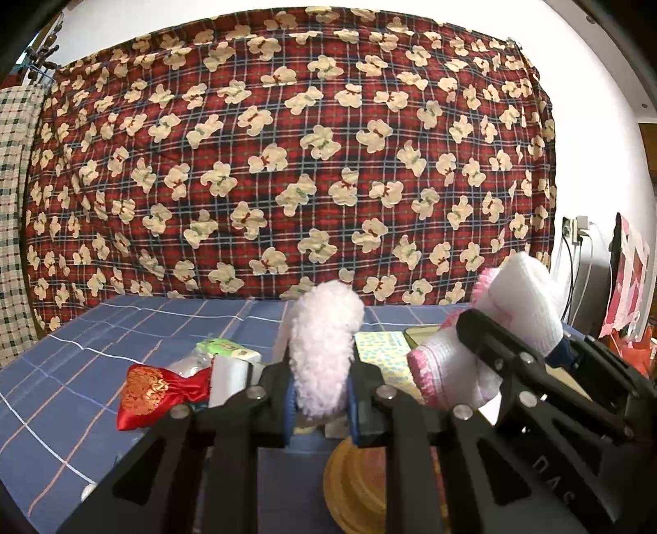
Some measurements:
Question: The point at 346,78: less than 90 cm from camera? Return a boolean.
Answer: True

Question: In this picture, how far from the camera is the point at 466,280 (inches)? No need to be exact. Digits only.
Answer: 22

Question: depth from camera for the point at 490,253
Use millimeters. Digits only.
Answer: 542

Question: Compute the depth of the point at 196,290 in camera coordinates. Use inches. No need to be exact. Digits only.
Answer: 20

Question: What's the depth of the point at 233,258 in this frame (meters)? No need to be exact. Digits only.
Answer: 0.49

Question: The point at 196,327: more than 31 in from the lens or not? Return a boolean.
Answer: False

